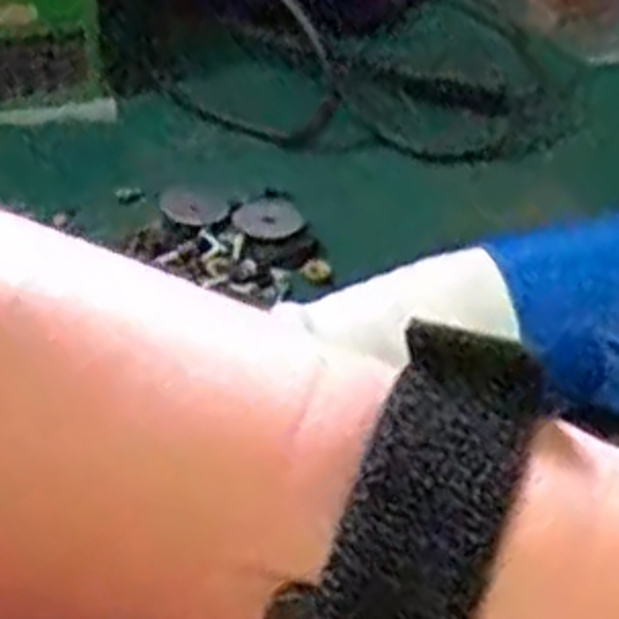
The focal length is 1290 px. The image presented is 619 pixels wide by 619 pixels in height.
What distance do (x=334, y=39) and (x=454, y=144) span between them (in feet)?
0.233

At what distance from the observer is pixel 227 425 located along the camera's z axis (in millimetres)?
190

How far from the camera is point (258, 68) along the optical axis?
23.10 inches

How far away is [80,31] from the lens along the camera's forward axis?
0.585 meters

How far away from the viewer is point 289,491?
19.0cm

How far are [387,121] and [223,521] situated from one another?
1.293 ft

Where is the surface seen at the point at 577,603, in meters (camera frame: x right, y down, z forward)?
(0.035, 0.038, 0.172)

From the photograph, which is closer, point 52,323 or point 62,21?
point 52,323

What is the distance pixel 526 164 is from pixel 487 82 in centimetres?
4.7

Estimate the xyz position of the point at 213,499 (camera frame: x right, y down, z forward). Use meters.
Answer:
(-0.015, 0.029, 0.196)

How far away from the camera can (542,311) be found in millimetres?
427

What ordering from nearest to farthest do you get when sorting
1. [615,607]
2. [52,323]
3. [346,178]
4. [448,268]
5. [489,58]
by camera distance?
[615,607]
[52,323]
[448,268]
[346,178]
[489,58]

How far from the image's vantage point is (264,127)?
0.565m

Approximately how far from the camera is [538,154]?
1.931ft

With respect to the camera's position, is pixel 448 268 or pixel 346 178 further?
pixel 346 178

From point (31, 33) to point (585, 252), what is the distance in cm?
28.4

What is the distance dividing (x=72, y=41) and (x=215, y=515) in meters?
0.431

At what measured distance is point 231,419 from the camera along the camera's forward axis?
190 mm

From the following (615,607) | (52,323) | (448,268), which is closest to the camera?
(615,607)

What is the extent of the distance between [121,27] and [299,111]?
10.0 centimetres

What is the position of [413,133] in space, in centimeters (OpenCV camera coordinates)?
(4.5, -7.7, 57.5)

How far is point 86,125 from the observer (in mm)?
607
